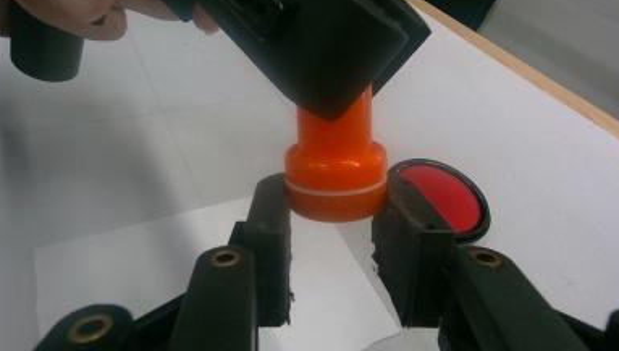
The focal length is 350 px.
Of the surface at (336, 295) and the surface at (404, 117), which sits deeper in the scene?
The surface at (404, 117).

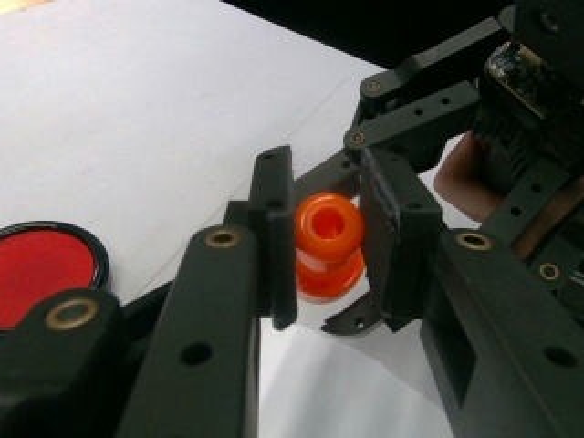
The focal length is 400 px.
Of the surface at (312, 271) and the surface at (125, 68), which sits deeper in the scene?
The surface at (125, 68).

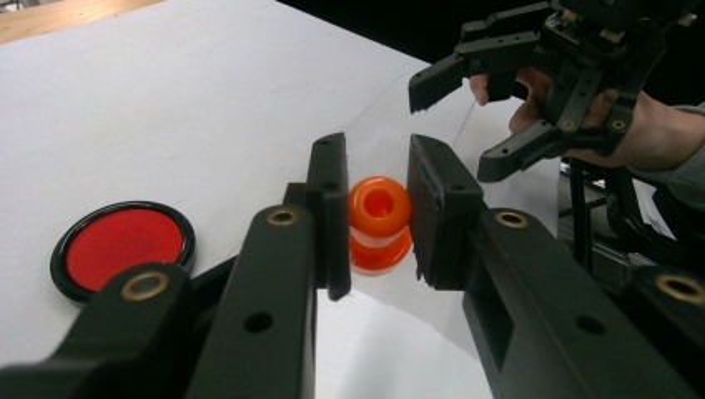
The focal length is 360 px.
Of the surface at (5, 188) and the surface at (211, 288), which sits deeper in the scene?
The surface at (5, 188).

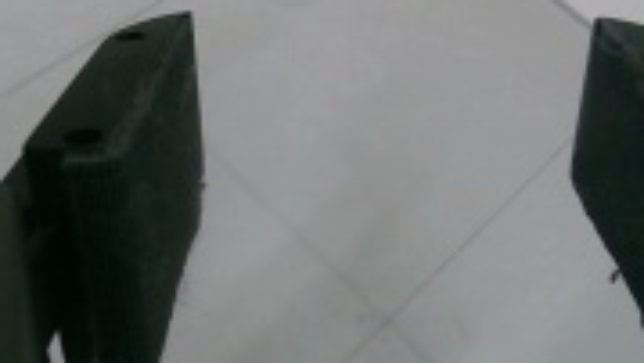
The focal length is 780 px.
Of the surface at (131, 52) and the surface at (383, 131), which sits deeper in the scene?
The surface at (383, 131).

